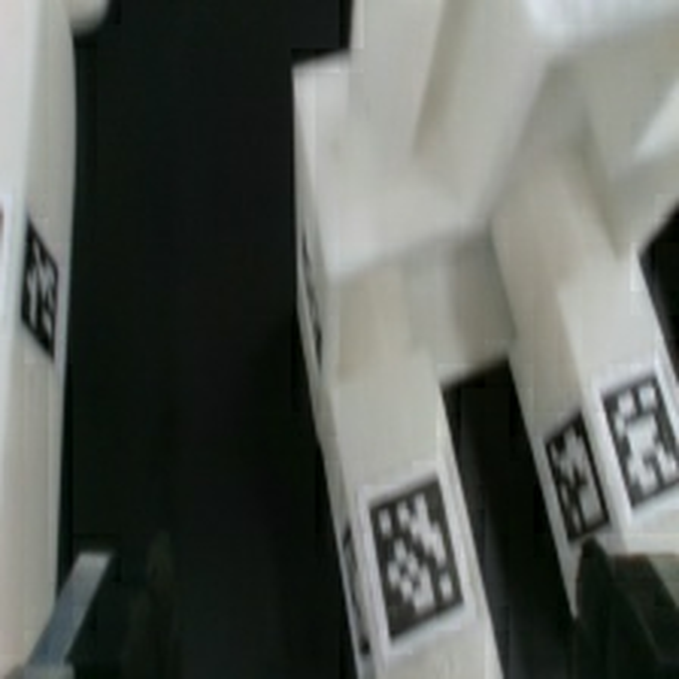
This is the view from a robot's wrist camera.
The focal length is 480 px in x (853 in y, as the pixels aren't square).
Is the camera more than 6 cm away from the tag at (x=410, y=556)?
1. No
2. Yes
2
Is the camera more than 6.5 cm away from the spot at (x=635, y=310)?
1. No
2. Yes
2
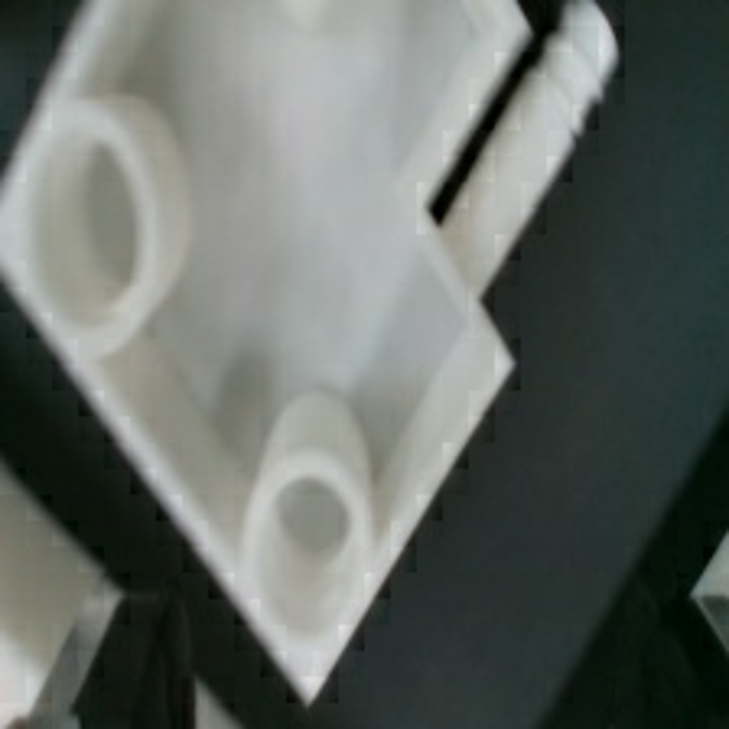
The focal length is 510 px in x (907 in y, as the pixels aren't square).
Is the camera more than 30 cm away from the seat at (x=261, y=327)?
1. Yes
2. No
2
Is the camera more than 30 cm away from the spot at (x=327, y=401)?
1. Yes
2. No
2
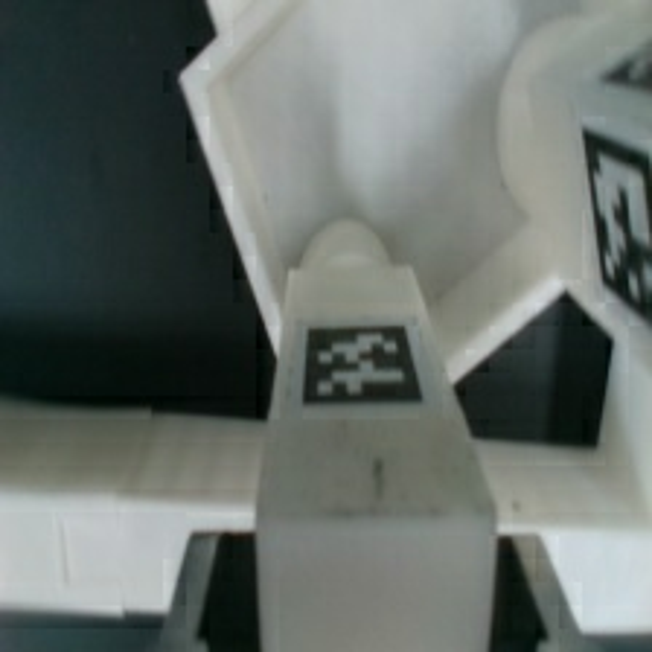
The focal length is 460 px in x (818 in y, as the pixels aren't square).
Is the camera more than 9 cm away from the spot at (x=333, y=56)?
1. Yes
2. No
1
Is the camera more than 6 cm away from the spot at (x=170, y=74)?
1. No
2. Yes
2
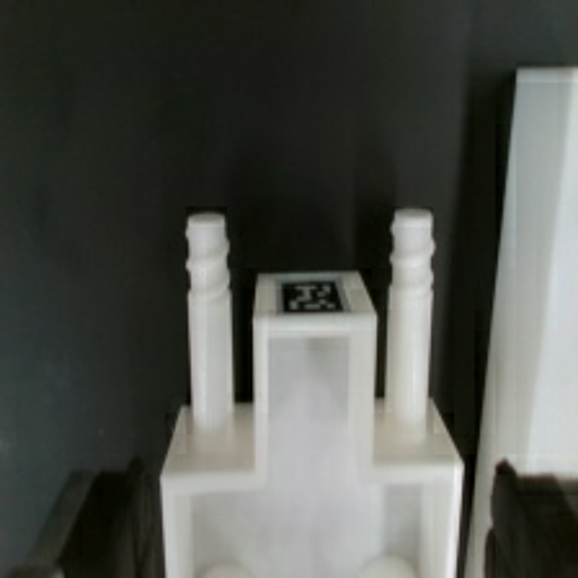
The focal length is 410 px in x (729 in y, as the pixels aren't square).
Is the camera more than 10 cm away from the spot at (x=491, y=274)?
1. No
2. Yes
2
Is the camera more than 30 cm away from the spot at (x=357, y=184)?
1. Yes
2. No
2
